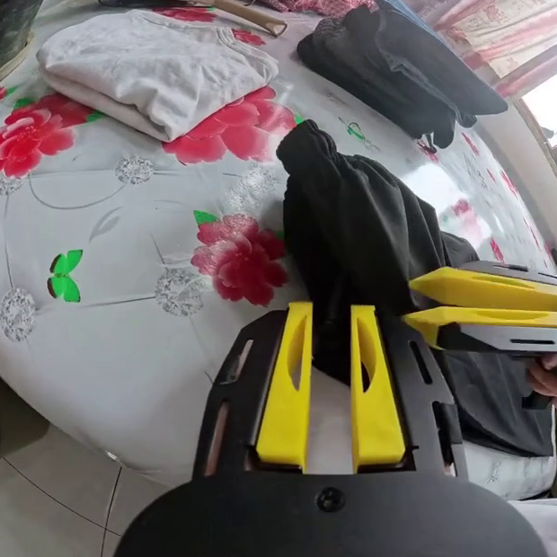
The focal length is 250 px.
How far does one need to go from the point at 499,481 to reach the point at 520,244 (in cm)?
108.7

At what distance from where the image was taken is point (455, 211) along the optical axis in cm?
52.6

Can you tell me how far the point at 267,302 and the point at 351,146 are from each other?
33.3 centimetres

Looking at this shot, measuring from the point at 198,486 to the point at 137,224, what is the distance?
222mm

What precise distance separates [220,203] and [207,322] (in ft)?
0.406

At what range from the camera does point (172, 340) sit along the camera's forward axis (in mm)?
189

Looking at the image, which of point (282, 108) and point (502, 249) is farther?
point (502, 249)

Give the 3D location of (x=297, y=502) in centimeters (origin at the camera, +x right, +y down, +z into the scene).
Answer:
(0.1, 4.9, 4.2)

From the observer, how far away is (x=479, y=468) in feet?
0.812

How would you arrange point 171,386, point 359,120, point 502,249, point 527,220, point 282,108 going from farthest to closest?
point 527,220 > point 502,249 > point 359,120 > point 282,108 > point 171,386

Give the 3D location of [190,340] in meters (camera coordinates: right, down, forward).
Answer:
(-0.072, 0.047, 0.194)

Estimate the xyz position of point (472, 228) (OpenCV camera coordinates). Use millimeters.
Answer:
(510, -150, 541)

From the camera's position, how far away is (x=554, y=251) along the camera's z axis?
158.3 centimetres

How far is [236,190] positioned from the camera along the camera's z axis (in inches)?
10.72

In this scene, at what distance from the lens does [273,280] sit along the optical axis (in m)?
0.248

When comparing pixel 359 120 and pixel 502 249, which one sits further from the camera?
pixel 502 249

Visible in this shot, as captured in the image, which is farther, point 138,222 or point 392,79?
point 392,79

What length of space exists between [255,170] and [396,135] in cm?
45.4

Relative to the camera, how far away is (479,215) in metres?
0.619

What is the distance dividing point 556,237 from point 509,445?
277.5 centimetres

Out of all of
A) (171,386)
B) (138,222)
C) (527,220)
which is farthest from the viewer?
(527,220)

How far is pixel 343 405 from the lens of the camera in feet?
0.707

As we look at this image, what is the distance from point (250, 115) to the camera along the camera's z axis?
32.6 cm
